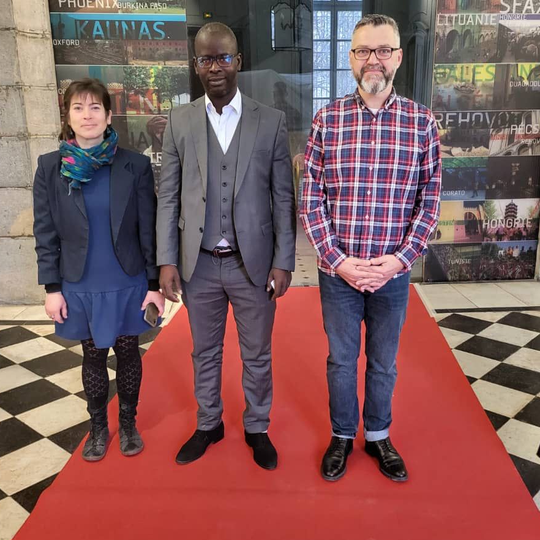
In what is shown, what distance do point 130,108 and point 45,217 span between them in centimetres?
287

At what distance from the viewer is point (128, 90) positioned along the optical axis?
4.80 meters

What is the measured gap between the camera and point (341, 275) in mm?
2126

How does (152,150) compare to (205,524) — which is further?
(152,150)

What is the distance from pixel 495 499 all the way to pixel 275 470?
0.88 metres

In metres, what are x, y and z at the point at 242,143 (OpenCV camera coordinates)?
(-0.10, -0.49, 2.15)

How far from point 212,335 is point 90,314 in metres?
0.51

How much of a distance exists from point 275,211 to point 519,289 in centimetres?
365

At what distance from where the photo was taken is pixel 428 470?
2321 mm

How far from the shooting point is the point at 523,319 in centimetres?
428

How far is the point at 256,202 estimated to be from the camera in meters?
2.18

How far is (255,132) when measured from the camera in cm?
216

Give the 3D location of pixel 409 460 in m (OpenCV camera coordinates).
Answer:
(0.61, 0.83, 2.41)

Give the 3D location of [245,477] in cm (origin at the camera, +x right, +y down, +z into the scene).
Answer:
(-10, 86, 231)

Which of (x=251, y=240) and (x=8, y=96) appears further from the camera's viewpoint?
(x=8, y=96)

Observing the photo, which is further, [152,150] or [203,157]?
[152,150]

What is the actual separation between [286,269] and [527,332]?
259 centimetres

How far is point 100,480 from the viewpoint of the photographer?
233 centimetres

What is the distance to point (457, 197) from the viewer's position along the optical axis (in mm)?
5129

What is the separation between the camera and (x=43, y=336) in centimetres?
421

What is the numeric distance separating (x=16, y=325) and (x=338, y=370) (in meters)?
3.17
